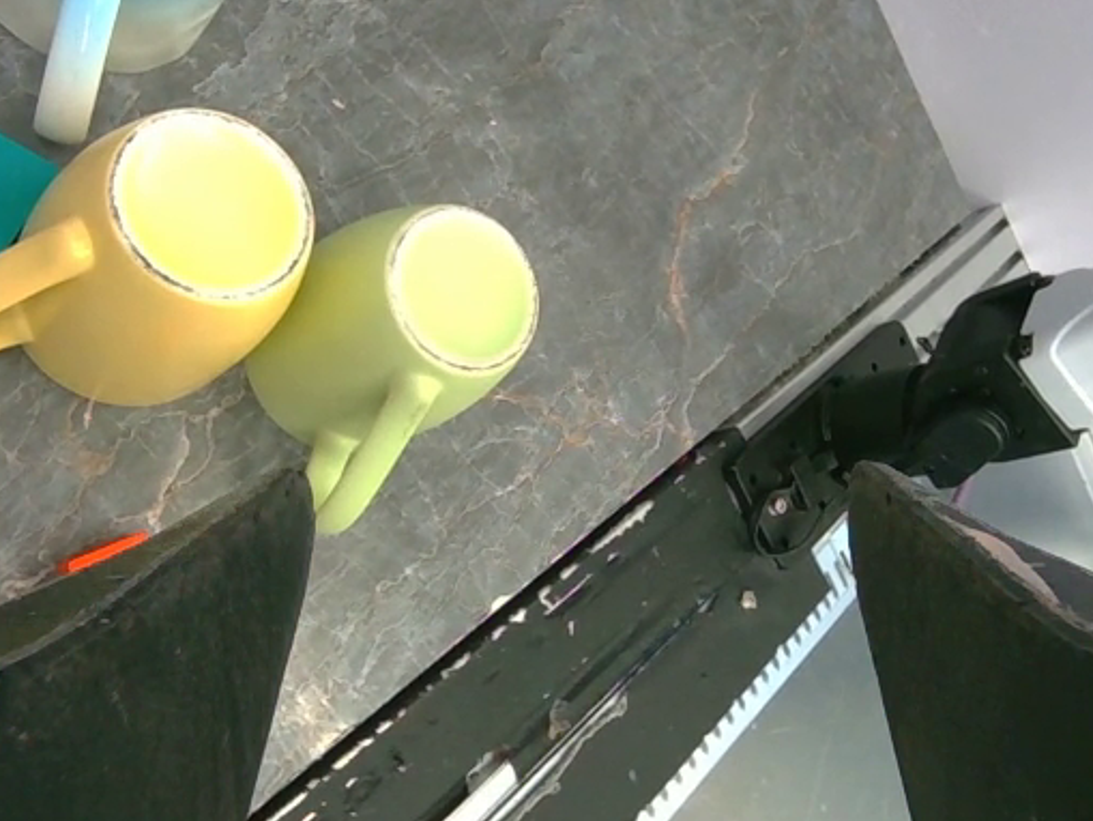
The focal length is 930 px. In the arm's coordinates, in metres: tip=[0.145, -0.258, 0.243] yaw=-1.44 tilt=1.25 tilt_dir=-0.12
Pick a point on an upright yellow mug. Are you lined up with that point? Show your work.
Upright yellow mug: pixel (168, 263)
Spot straight below the gripper: (185, 571)
Offset right in the picture ≈ -0.040 m
Offset up in the picture ≈ 0.073 m
Picture right, in the arm's axes = (cos(yaw), sin(yaw)) = (cos(-1.44), sin(-1.44)) = (0.130, -0.991)
Picture up, in the arm's axes = (-sin(yaw), cos(yaw)) = (0.991, 0.130)
Move = offset right × picture right + offset up × picture up = -0.040 × (0.130, -0.991) + 0.073 × (0.991, 0.130) = (0.067, 0.049) m
Goal = tip + move = (0.145, -0.258) + (0.067, 0.049) = (0.212, -0.209) m
Length of the move = √(0.067² + 0.049²) = 0.083 m
Lined up (within 0.02 m)? 0.083 ≥ 0.02, so no
